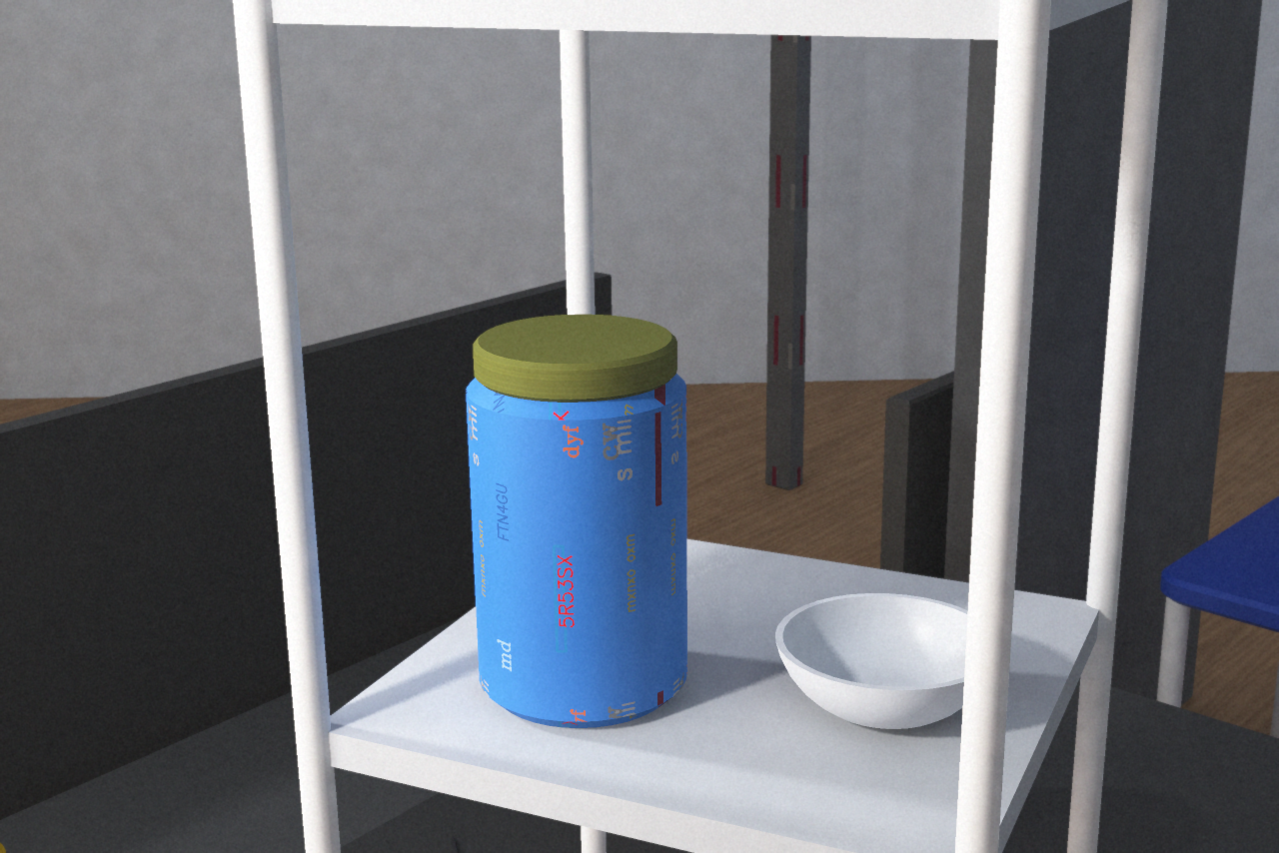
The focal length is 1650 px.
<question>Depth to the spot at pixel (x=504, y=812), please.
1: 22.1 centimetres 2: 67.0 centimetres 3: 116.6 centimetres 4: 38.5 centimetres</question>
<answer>3</answer>
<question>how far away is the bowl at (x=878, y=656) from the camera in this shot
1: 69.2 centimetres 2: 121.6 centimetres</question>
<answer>1</answer>
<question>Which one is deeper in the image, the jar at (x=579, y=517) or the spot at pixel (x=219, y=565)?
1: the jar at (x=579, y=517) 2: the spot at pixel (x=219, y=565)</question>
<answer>2</answer>
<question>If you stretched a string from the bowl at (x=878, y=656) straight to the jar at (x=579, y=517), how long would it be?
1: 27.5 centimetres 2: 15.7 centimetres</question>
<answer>2</answer>
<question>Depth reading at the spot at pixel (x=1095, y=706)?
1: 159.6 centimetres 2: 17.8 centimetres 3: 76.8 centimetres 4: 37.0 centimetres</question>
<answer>3</answer>
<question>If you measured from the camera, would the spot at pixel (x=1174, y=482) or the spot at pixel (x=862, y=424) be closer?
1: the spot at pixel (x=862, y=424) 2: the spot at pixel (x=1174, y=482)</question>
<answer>2</answer>
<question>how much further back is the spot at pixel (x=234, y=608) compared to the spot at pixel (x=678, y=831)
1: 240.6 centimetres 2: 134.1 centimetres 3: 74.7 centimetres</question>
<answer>3</answer>
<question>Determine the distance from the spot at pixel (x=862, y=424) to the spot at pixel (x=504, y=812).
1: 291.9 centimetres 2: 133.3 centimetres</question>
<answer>1</answer>
